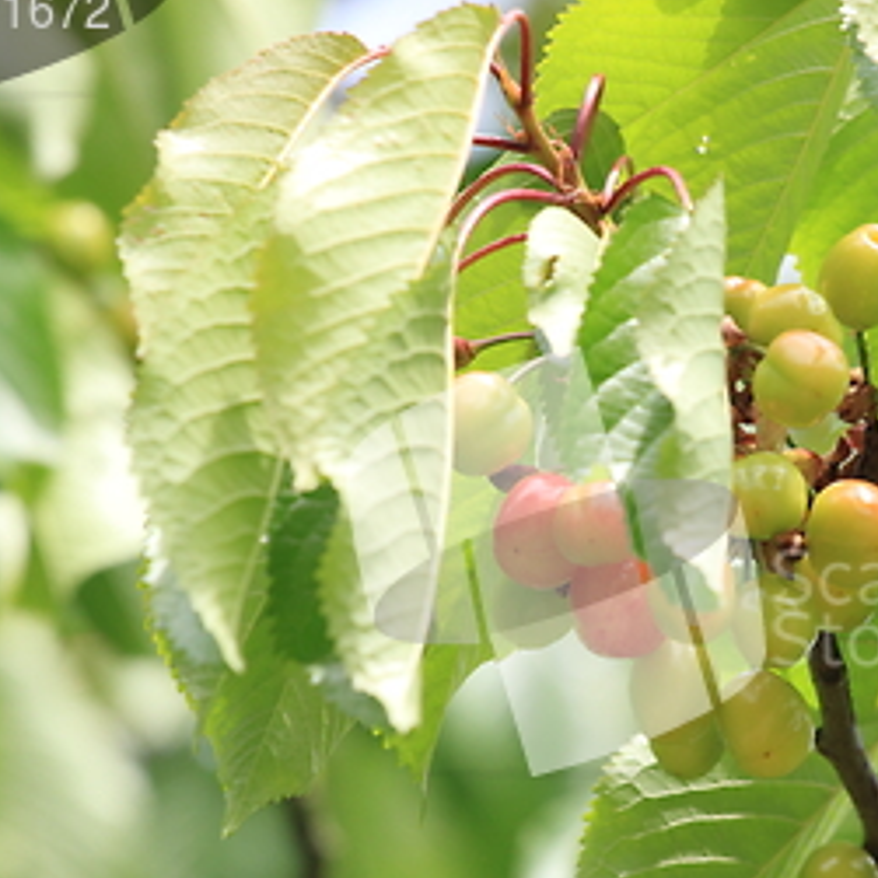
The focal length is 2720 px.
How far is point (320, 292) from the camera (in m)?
0.41
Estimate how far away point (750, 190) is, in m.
0.53
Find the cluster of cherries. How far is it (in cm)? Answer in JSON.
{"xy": [774, 526], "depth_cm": 45.5}
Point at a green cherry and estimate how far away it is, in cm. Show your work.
Position in the image: (767, 725)
Endpoints: (746, 676), (785, 774)
Apparent size = sqrt((785 - 746)^2 + (774 - 676)^2) = 105 px
Real size: about 1.9 cm
Distance = focal length * real size / apparent size = 2720 * 1.9 / 105 = 49.2 cm
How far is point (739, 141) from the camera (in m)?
0.53
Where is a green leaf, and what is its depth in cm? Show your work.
Position in the image: (372, 330)
Endpoints: (358, 687), (407, 36)
Apparent size = sqrt((407 - 358)^2 + (687 - 36)^2) = 653 px
Real size: about 9.9 cm
Distance = focal length * real size / apparent size = 2720 * 9.9 / 653 = 41.2 cm
